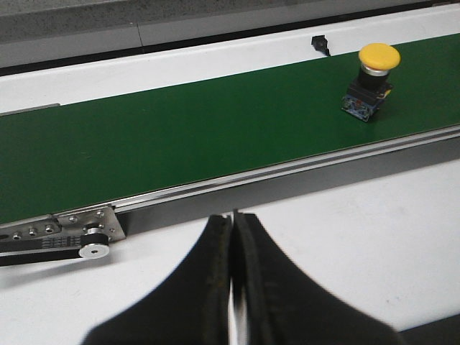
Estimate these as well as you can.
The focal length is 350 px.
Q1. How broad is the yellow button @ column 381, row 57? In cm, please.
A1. 3.6 centimetres

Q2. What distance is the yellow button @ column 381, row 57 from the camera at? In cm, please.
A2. 33.2 centimetres

